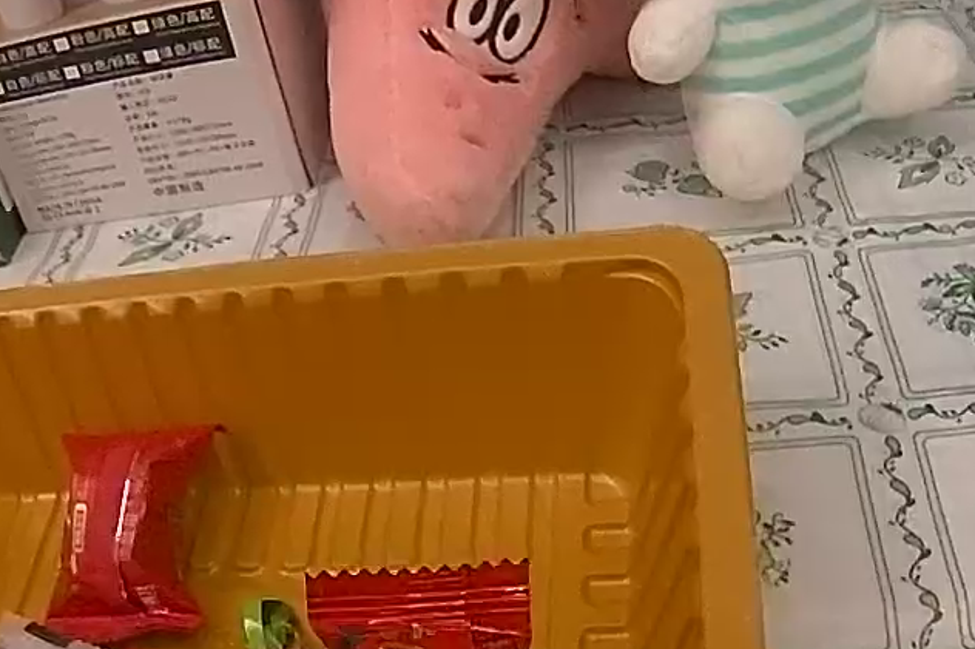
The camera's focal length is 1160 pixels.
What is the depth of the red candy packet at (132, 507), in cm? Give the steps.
Physical span ≈ 5.8 cm
Edges: (122, 640), (138, 430)
Span in the image = √((138 − 122)² + (640 − 430)²) = 211 px
Distance from the camera = focal length × physical span ÷ span in the image = 1160 × 5.8 ÷ 211 = 31.9 cm
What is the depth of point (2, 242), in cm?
46.4
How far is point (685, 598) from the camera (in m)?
0.227
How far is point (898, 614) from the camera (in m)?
0.270
